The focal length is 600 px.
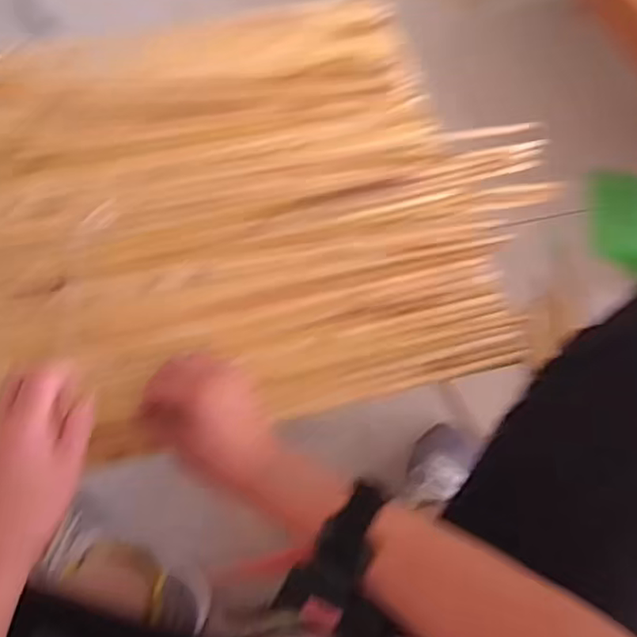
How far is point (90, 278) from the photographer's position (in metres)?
0.508

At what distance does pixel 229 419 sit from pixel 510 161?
391 mm

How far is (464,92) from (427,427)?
27.64 inches

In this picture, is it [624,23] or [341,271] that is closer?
[341,271]

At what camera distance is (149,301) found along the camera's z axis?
1.708 ft

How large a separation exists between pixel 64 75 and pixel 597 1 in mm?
816

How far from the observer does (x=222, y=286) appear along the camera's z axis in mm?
537

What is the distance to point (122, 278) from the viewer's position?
514 mm

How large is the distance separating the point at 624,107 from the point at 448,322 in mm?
610

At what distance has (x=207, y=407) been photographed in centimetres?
45.2

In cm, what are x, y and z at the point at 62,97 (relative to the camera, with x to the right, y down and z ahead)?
(-25.8, -22.2, 54.5)

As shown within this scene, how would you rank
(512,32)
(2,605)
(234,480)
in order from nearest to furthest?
1. (2,605)
2. (234,480)
3. (512,32)

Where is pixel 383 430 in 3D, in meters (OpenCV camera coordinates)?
(0.084, 0.151, 0.898)

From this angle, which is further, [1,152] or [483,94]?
[483,94]

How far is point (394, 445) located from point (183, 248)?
1.605 ft

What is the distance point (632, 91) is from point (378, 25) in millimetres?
473

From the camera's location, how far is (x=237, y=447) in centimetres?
45.0

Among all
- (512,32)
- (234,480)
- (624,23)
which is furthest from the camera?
(512,32)

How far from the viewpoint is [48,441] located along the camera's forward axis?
0.386 meters

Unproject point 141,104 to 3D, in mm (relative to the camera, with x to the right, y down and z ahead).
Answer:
(-184, -223, 573)

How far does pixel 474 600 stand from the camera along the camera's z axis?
1.302ft

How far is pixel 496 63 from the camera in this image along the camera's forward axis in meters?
1.129

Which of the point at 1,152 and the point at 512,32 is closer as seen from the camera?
the point at 1,152
